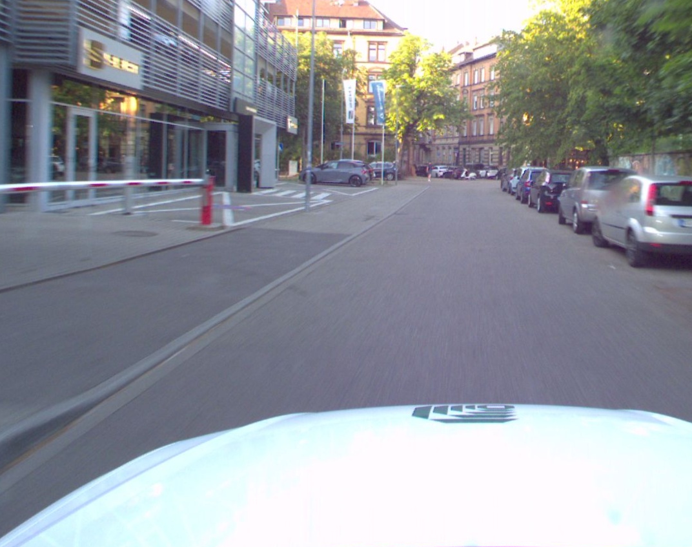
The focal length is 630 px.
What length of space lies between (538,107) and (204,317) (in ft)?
88.4

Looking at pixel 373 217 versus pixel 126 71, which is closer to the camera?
pixel 126 71

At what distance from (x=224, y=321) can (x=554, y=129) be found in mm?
26613

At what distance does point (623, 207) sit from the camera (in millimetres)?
9824

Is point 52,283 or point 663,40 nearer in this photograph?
point 52,283

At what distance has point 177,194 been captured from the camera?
901 inches

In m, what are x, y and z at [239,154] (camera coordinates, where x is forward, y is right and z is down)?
(29.96, -4.77, -5.61)

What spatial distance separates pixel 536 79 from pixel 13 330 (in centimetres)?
2812

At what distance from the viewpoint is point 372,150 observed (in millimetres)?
73838

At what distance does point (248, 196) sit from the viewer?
2481 centimetres

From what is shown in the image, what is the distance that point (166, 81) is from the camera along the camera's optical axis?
71.3 feet

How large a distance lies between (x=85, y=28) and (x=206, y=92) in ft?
28.3

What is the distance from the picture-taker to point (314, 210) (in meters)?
20.3

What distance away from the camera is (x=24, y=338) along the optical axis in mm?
5860

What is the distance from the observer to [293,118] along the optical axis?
3935cm

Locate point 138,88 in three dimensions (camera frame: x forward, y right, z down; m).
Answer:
(17.27, -5.38, -4.93)

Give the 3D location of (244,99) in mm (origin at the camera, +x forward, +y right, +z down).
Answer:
(27579, -4251, -7565)

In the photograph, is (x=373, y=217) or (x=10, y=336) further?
(x=373, y=217)

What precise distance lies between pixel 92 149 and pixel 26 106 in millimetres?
2072

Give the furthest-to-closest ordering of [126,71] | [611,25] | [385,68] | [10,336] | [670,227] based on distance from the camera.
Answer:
1. [385,68]
2. [126,71]
3. [611,25]
4. [670,227]
5. [10,336]

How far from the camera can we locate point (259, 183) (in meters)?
30.1

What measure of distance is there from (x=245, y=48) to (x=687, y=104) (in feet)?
65.3

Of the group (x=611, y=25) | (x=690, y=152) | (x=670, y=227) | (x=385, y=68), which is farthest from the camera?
(x=385, y=68)
